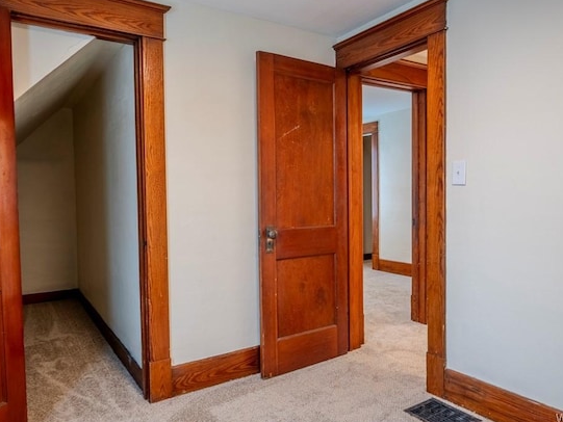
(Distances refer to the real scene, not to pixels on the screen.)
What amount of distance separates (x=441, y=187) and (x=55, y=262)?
416cm

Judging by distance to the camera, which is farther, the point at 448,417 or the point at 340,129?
the point at 340,129

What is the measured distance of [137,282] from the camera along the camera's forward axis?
2468 millimetres

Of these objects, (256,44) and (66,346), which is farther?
(66,346)

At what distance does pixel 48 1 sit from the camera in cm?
198

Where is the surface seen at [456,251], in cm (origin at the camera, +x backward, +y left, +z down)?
(-220, -94, 21)

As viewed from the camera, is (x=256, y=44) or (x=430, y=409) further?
(x=256, y=44)

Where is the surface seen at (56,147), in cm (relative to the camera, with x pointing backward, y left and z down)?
(-453, 246, -70)

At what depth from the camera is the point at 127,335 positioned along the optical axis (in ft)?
8.89

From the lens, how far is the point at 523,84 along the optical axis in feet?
6.19

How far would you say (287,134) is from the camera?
2.64m

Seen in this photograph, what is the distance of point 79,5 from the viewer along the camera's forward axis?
205cm

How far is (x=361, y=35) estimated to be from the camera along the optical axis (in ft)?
8.74

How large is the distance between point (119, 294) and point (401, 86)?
2718 mm

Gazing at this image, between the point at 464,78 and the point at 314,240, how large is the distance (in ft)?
4.29

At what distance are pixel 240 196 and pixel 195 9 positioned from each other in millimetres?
1114

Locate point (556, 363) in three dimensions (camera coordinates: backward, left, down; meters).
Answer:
(-1.81, -1.21, 0.67)

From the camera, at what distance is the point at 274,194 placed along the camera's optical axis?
2574 millimetres

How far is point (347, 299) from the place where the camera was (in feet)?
9.69

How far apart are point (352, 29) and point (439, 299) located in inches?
71.5

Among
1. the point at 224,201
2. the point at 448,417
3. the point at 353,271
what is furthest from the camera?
the point at 353,271

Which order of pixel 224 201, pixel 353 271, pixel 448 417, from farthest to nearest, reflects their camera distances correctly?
pixel 353 271 → pixel 224 201 → pixel 448 417

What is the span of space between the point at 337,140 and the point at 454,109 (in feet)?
2.83
